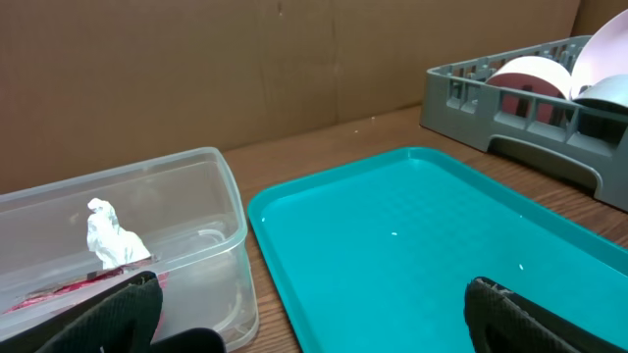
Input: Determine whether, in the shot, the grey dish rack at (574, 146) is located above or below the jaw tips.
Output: The grey dish rack at (574, 146) appears above the jaw tips in the shot.
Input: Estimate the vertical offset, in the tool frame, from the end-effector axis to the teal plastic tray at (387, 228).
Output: It's 0.141m down.
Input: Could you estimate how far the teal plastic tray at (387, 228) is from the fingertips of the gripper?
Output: The teal plastic tray at (387, 228) is 0.283m away.
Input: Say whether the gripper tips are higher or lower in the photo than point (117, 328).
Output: The gripper tips are higher in the photo.
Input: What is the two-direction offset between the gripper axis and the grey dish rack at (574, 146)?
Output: You'd move 0.320m right and 0.065m down.
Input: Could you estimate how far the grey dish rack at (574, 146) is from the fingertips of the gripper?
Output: The grey dish rack at (574, 146) is 0.441m away.
